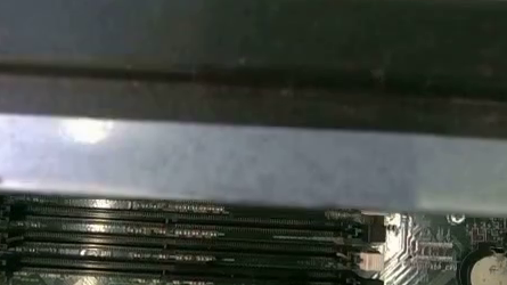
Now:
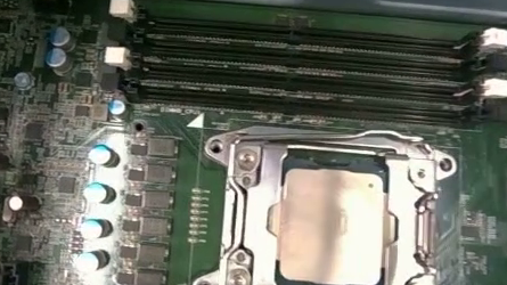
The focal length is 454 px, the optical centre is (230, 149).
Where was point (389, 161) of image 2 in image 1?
out of view
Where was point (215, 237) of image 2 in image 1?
out of view
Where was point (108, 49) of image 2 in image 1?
out of view
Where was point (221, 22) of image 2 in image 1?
hidden
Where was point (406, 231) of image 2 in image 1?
out of view
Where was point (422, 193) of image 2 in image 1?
out of view
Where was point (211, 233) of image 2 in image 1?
out of view
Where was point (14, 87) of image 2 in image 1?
out of view
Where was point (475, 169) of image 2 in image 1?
out of view
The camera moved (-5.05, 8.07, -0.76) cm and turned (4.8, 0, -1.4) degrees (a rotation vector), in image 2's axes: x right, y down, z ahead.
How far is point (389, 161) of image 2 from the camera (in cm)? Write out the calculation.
Match in image 1: out of view, so can't triangulate
Depth ~ 17.8 cm
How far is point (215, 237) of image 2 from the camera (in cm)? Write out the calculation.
Match in image 1: out of view, so can't triangulate
Depth ~ 17.8 cm
